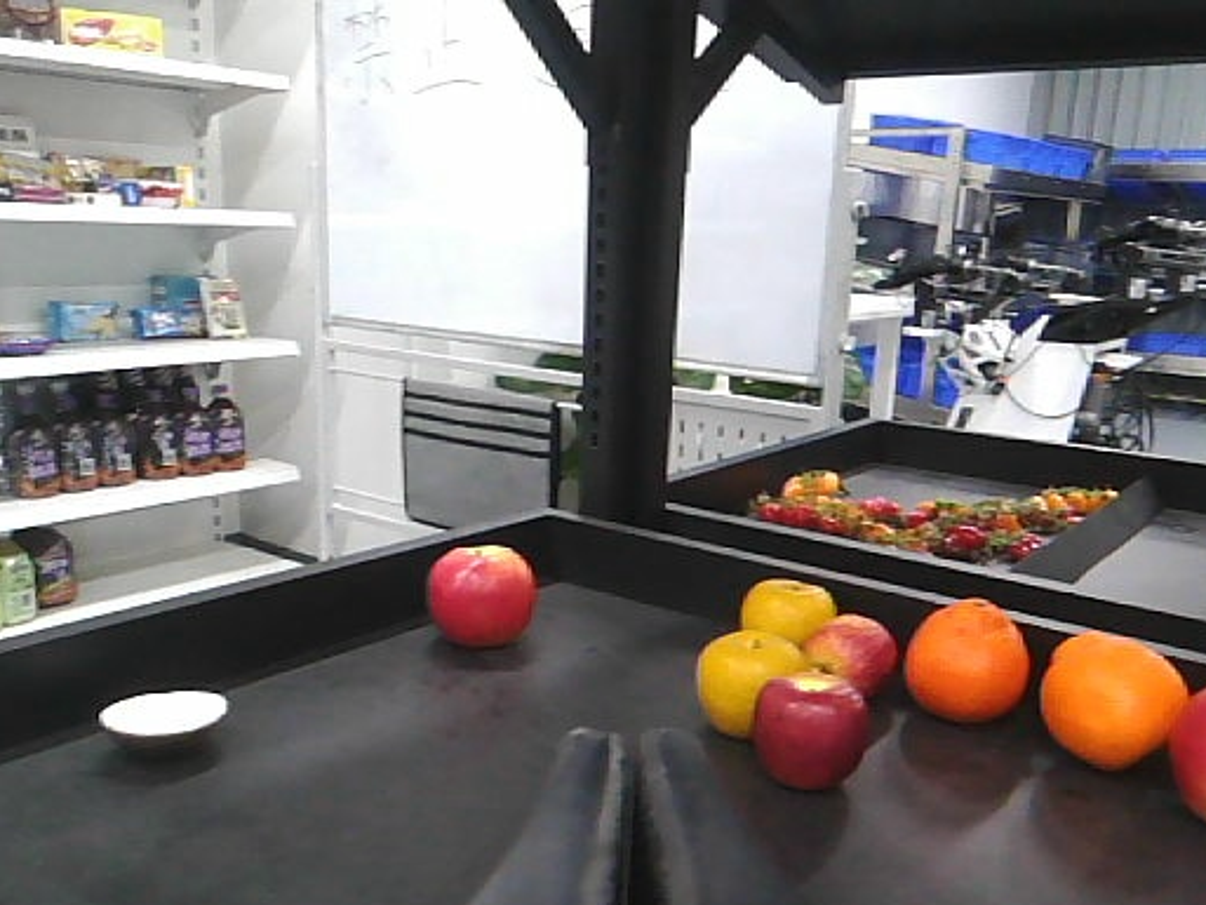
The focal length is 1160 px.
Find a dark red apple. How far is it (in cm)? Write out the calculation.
Location: (809, 734)
Endpoints: (753, 729), (868, 729)
Apparent span = 868 - 753 = 115 px
Real span ≈ 7.6 cm
Distance = focal length × real span / apparent span = 1160 × 7.6 / 115 = 76.7 cm
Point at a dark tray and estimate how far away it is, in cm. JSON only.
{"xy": [1186, 562], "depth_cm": 137.0}
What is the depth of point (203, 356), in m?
2.676
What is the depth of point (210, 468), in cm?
278.4
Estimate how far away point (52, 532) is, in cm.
258.3
